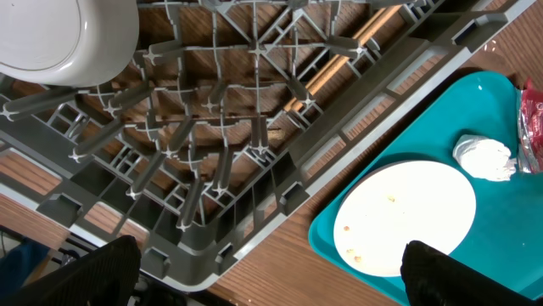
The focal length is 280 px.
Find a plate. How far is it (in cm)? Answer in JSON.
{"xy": [410, 204], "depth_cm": 36.5}
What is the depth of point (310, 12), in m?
0.26
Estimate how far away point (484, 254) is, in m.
0.42
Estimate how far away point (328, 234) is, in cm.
38.3
